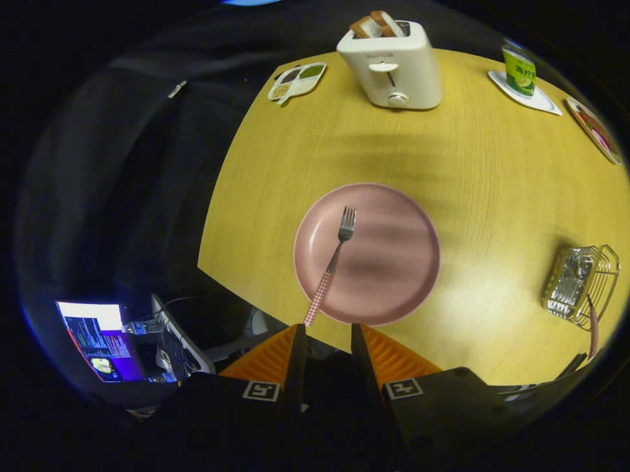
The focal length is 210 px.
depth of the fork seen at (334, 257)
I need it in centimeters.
roughly 31.1 centimeters
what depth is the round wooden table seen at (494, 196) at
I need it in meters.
roughly 0.207 meters
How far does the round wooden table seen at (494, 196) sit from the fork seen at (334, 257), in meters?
roughly 0.253 meters
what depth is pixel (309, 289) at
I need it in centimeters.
roughly 31.6 centimeters
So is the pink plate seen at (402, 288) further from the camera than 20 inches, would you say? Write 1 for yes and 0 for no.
0
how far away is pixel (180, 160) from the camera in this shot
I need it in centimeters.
roughly 73.0 centimeters
